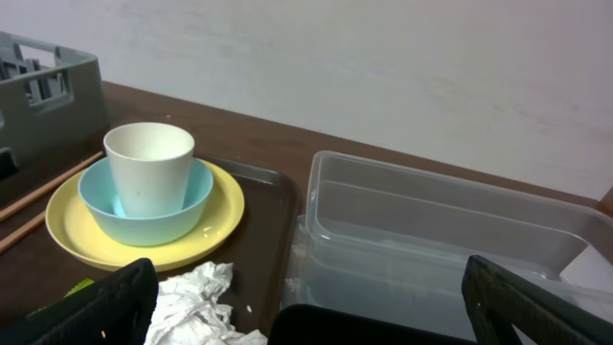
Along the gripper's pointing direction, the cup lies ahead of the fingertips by 21.1 centimetres.
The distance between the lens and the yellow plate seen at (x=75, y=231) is 28.6 centimetres.
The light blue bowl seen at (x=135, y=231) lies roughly 23.3 centimetres from the fingertips.
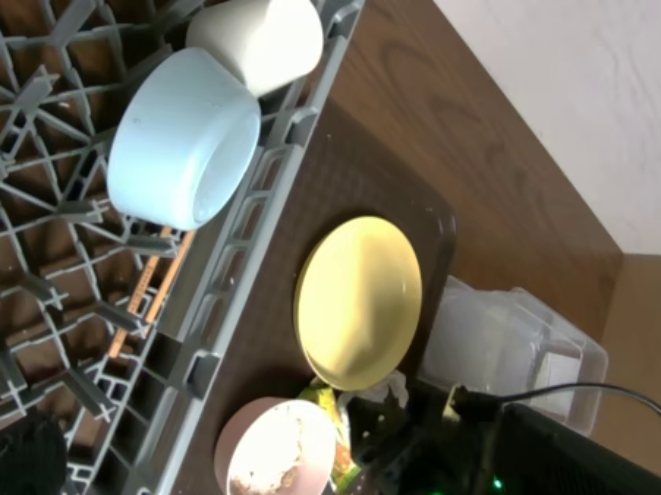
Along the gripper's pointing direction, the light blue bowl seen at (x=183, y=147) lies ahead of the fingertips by 19.4 centimetres.
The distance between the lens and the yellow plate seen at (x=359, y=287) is 51.8 centimetres.
